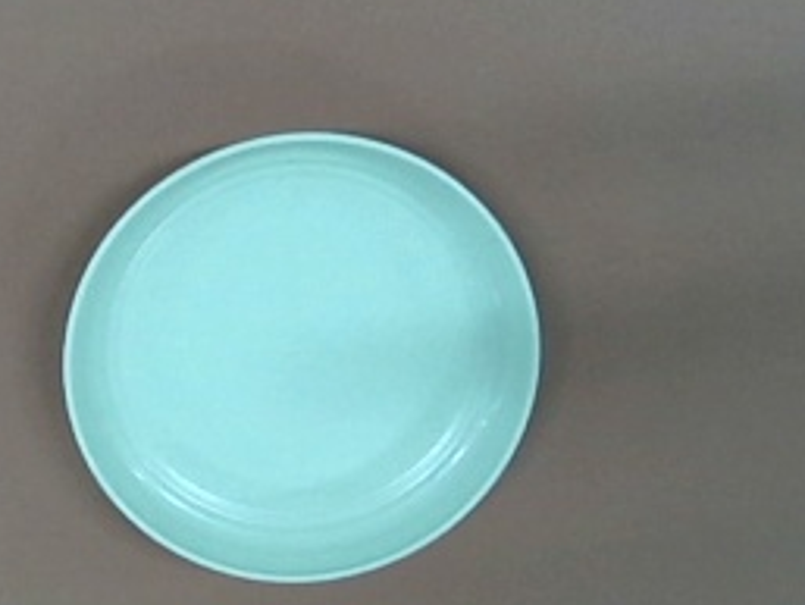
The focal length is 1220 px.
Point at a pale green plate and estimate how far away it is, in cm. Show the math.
Location: (305, 324)
Endpoints: (64, 357), (537, 357)
Size in the image = 537 - 64 = 473 px
Actual size ~ 19.7 cm
Distance from the camera = focal length * actual size / size in the image = 1220 * 19.7 / 473 = 50.8 cm
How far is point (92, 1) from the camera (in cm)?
47.8
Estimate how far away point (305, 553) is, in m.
0.541
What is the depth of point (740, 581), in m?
0.574
